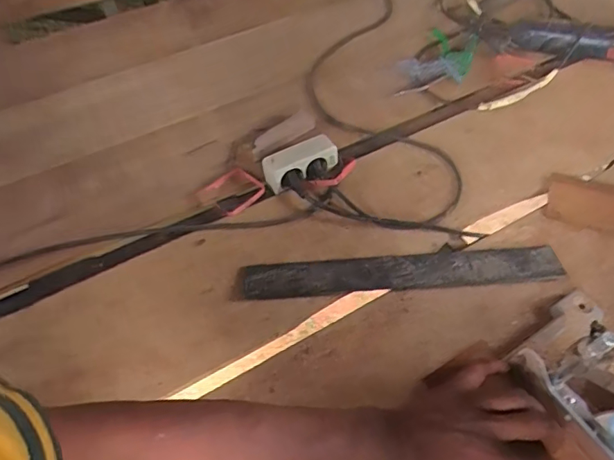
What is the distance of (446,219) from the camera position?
0.667m

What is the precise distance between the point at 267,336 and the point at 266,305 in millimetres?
40

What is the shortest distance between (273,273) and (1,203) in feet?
1.329

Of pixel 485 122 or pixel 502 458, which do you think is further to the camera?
pixel 485 122

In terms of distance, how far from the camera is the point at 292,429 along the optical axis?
0.380 meters

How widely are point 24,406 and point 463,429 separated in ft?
1.089

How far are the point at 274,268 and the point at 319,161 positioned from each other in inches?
6.86

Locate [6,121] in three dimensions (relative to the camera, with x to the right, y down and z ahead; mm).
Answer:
(-504, -182, 816)

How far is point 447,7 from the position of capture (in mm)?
944

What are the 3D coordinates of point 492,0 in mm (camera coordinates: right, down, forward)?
(364, -451, 954)

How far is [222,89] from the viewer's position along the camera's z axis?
2.721ft

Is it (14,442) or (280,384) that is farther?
(280,384)

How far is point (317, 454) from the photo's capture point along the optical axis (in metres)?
0.384

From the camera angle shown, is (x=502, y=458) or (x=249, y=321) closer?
(x=502, y=458)

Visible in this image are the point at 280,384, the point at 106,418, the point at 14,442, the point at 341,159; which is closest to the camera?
the point at 14,442

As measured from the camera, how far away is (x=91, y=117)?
784 mm

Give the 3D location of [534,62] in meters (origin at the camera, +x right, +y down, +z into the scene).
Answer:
(0.406, -0.300, 0.867)

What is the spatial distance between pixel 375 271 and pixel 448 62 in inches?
17.13

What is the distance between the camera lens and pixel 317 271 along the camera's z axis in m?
0.626

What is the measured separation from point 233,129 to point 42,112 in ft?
1.027

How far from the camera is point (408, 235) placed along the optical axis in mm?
670

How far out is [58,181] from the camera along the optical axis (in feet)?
2.315

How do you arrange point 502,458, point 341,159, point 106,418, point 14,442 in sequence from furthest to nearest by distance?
point 341,159 > point 502,458 > point 106,418 > point 14,442
